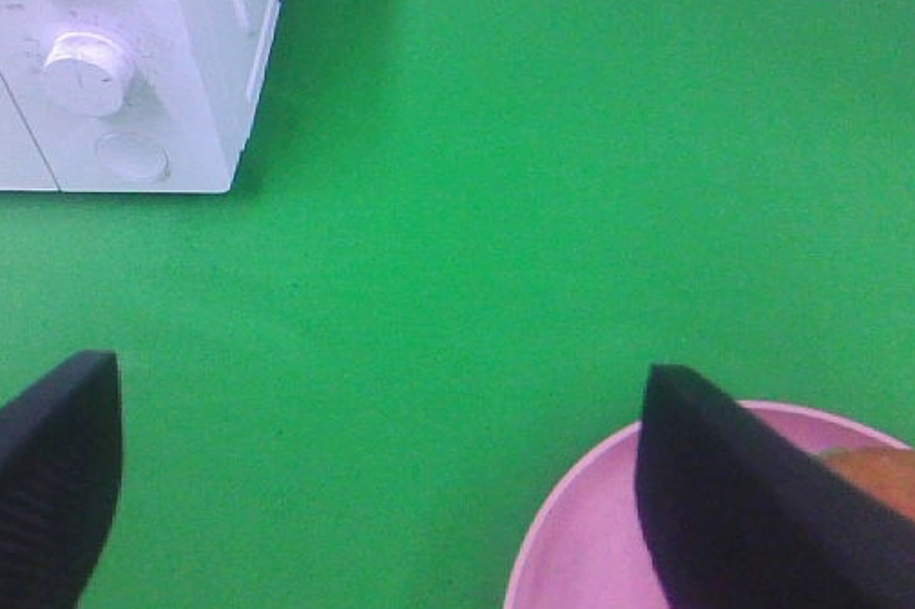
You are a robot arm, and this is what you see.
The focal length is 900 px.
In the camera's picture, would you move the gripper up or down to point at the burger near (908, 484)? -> Down
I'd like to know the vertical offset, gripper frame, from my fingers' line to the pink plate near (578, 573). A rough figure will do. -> 19 cm down
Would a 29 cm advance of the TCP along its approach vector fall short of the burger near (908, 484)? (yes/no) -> No
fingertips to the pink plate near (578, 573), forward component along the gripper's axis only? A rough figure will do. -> Approximately 17 cm
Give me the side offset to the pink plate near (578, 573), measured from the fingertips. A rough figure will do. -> 8 cm right
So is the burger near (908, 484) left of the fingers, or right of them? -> Right
